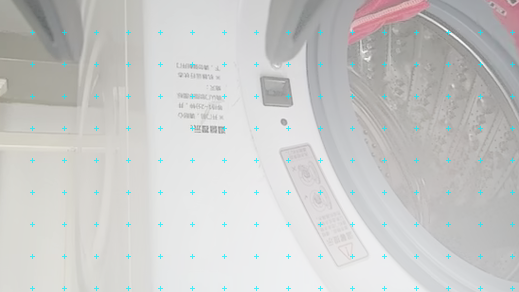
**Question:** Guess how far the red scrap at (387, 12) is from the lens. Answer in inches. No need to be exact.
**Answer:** 18

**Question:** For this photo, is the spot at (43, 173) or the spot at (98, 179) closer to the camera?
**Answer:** spot at (98, 179)

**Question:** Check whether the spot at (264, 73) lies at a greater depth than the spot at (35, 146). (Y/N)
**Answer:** N.

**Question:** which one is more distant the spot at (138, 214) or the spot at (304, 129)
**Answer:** spot at (304, 129)

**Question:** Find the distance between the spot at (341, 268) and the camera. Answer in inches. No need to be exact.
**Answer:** 12

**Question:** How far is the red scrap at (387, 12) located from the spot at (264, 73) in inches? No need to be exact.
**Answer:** 8

